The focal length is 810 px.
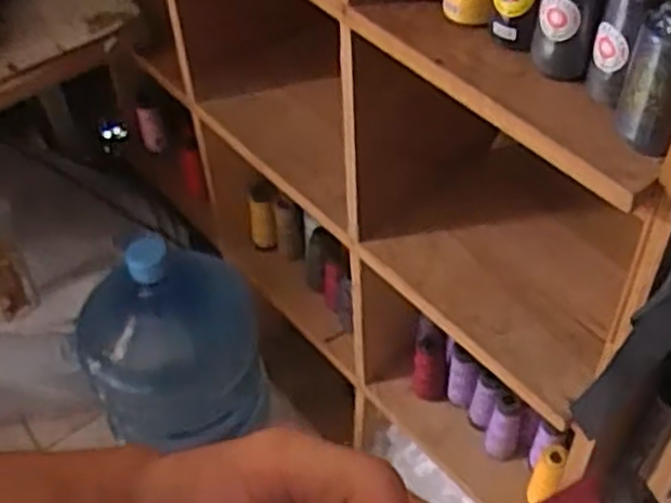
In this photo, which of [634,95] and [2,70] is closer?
[634,95]

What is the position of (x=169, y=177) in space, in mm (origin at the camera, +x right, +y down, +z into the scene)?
(-286, -135, 1499)

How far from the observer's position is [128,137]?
4.734 feet

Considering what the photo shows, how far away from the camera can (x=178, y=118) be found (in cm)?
133.6

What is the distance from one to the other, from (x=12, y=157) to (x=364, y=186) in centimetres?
71.6

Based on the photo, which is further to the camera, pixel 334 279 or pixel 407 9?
pixel 334 279

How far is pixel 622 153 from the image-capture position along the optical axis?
575 millimetres

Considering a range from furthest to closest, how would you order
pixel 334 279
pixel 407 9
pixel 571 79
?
pixel 334 279 > pixel 407 9 > pixel 571 79

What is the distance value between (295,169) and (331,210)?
95 millimetres

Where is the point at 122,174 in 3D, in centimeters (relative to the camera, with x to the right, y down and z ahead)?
(-36.8, -14.1, 151.4)

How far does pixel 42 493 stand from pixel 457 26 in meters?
0.527

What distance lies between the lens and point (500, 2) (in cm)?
63.4

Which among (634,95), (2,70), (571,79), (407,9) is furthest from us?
(2,70)

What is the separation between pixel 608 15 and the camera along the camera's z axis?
55.8 cm

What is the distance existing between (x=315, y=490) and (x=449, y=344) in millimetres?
893

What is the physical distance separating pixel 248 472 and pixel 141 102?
3.774 ft

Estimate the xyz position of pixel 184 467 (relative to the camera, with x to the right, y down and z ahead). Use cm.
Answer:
(-4.1, 6.0, 24.5)

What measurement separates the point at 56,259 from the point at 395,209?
2.426ft

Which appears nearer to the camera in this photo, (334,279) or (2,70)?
(2,70)

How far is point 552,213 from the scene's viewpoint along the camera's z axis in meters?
0.951

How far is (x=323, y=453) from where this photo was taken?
23.1 cm

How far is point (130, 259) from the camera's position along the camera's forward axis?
1.192 meters

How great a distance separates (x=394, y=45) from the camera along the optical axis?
670 mm
